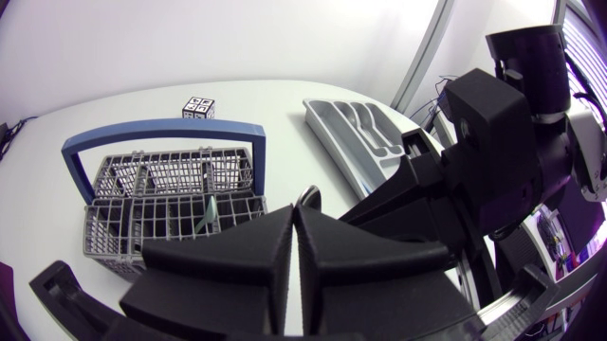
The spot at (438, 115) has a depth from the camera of 1.066 m.
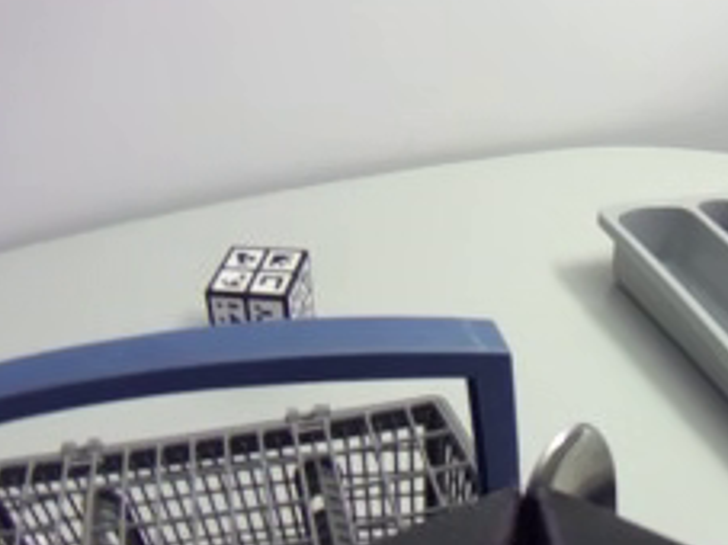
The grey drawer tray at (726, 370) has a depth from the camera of 0.441 m.
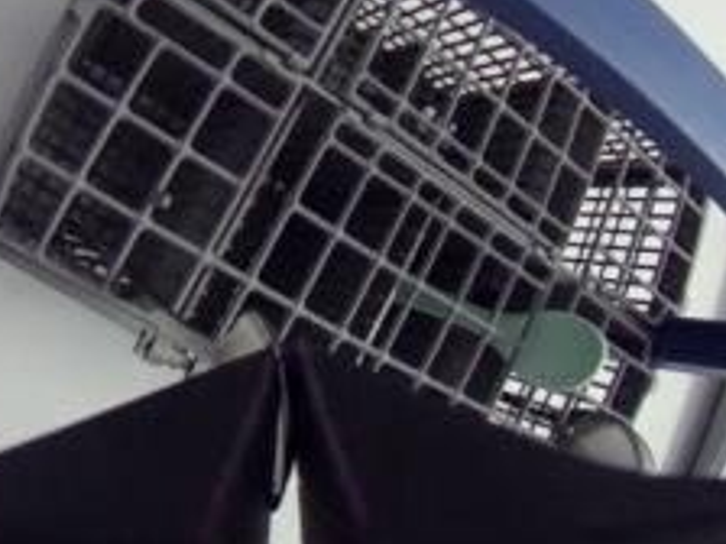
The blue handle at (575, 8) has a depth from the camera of 0.097 m.
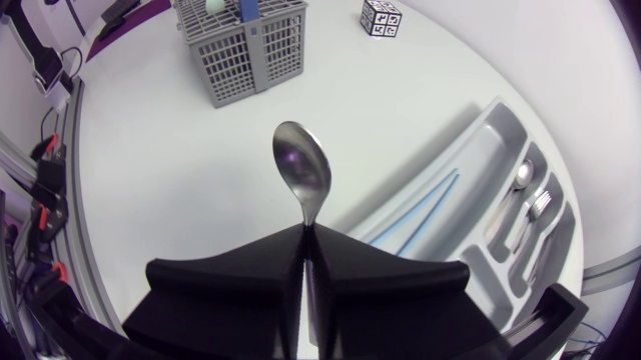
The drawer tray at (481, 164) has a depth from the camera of 0.271 m.
